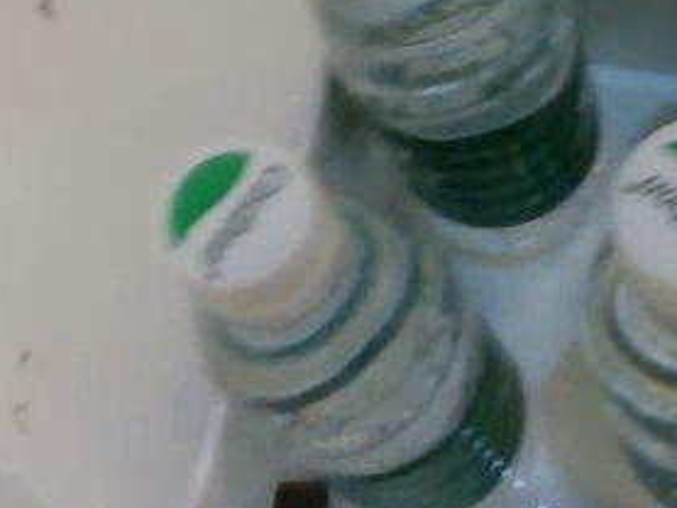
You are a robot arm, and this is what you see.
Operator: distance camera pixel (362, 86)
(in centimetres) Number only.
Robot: 35.1
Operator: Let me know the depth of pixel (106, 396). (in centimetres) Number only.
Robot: 47.9
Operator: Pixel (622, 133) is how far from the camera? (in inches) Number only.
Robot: 17.9
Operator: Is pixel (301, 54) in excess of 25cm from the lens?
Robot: yes
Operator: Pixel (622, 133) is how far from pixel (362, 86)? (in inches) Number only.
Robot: 5.2
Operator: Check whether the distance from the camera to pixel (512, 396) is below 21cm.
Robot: no
